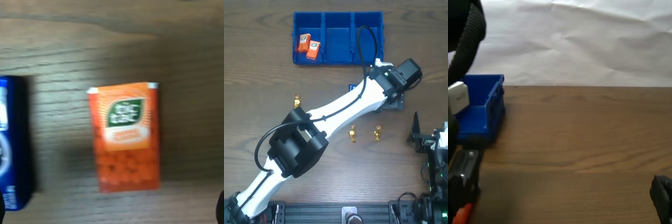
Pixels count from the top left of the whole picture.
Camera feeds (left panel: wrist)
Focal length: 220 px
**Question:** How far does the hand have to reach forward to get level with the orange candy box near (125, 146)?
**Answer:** 39 mm more.

